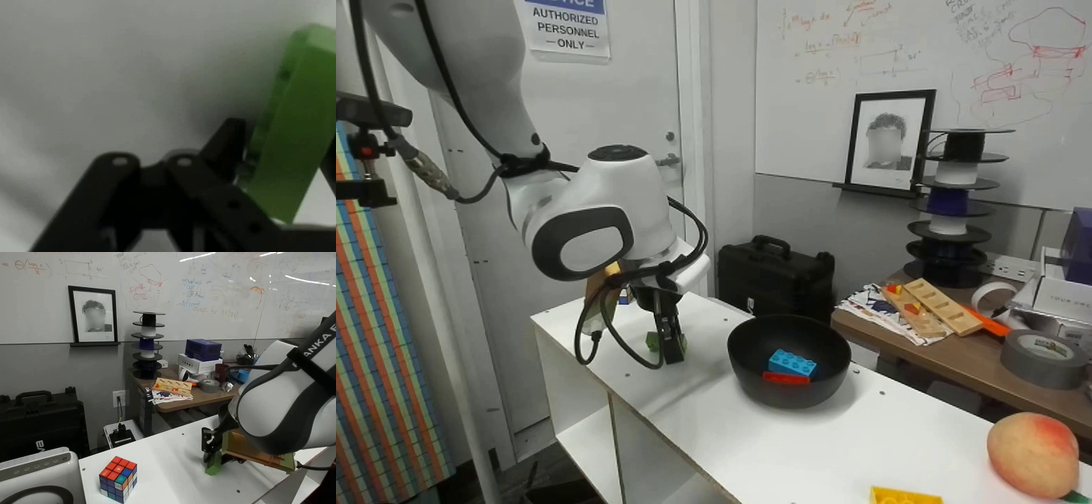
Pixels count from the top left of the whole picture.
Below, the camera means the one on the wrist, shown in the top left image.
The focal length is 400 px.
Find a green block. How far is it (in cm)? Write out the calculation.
Position in the image: (308, 119)
Opposite edges: (265, 105), (332, 137)
Apparent size = sqrt((332 - 265)**2 + (137 - 105)**2) = 74 px
True size ~ 2.5 cm
Depth = focal length * true size / apparent size = 400 * 2.5 / 74 = 13.5 cm
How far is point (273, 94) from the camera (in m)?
0.138
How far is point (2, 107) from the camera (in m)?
0.125
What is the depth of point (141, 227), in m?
0.116
